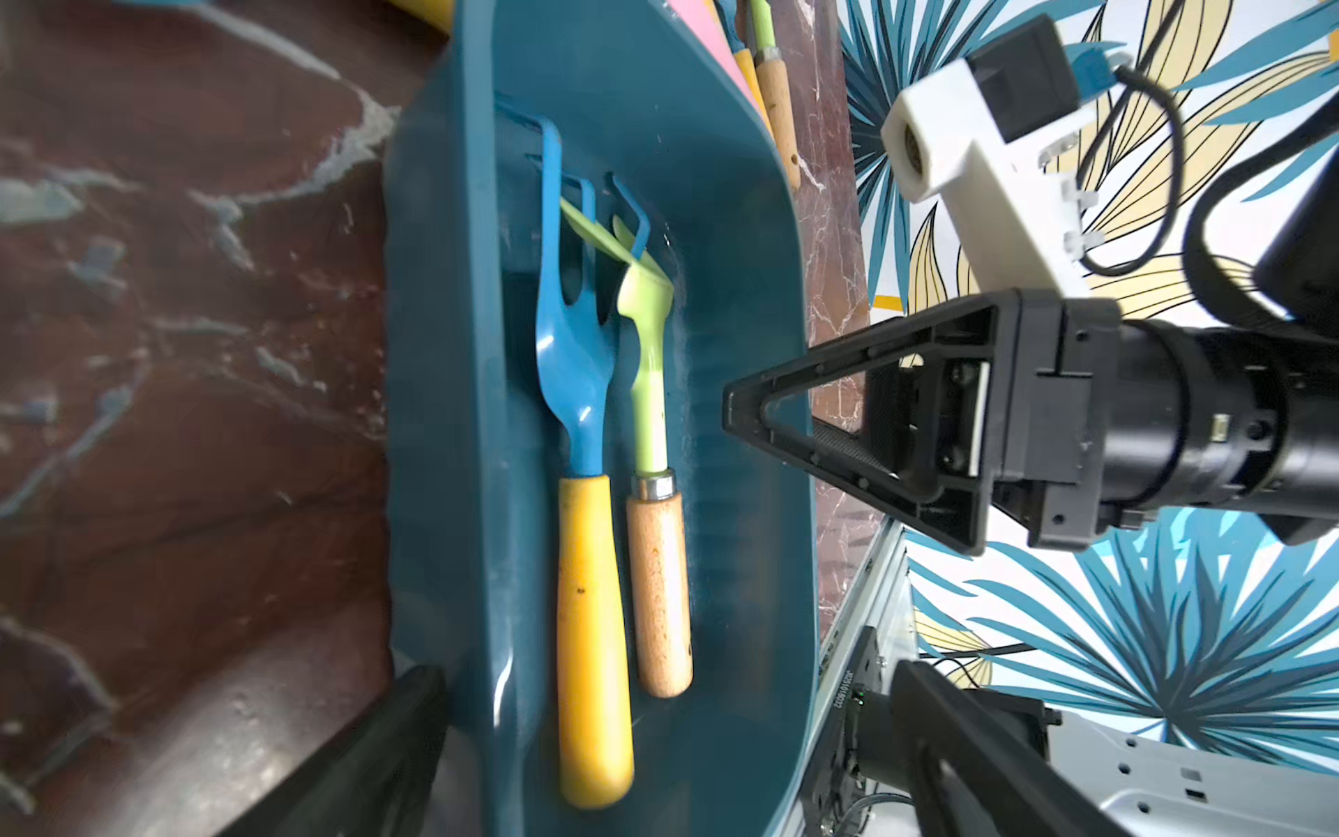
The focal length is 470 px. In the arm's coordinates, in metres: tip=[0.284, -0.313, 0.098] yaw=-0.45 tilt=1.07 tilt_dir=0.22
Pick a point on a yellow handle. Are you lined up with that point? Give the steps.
Yellow handle: pixel (593, 628)
Going straight down, the gripper lands at: (447, 614)
Error right in the picture: about 0.036 m
Error up in the picture: about -0.008 m
Picture right, in the arm's axes = (cos(yaw), sin(yaw)) = (cos(-0.45), sin(-0.45)) = (0.900, -0.435)
Picture up, in the arm's axes = (-sin(yaw), cos(yaw)) = (0.435, 0.900)
Move = error right * picture right + error up * picture up = 0.036 * (0.900, -0.435) + (-0.008) * (0.435, 0.900) = (0.029, -0.023) m
New position = tip + move = (0.284, -0.313) + (0.029, -0.023) = (0.313, -0.336) m
Distance to move = sqrt(0.029^2 + (-0.023)^2) = 0.037 m
Lined up (within 0.02 m)? 0.037 >= 0.02, so no
